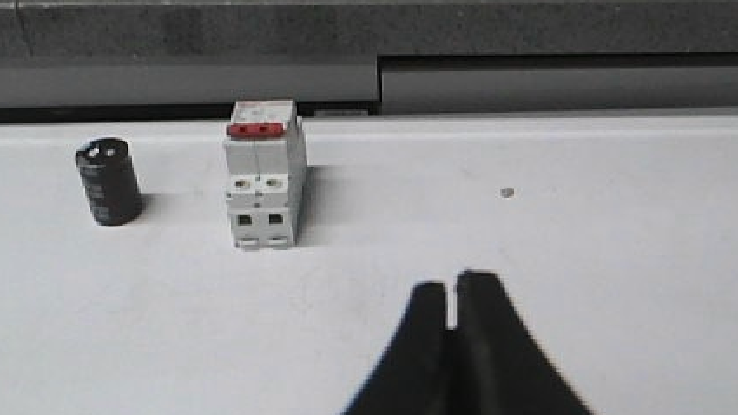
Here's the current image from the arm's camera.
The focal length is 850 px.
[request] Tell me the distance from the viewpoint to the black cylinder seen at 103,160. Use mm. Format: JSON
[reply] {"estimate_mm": 504}
